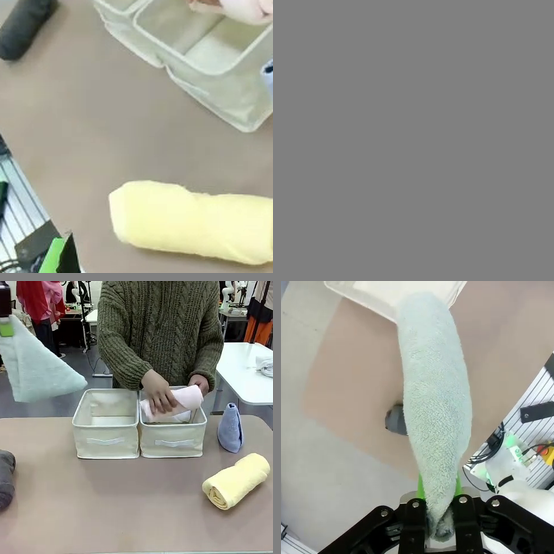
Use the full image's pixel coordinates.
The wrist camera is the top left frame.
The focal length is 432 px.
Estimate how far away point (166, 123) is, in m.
0.707
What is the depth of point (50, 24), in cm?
99.5
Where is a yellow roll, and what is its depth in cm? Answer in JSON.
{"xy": [197, 222], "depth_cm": 51.8}
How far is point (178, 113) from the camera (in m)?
0.706
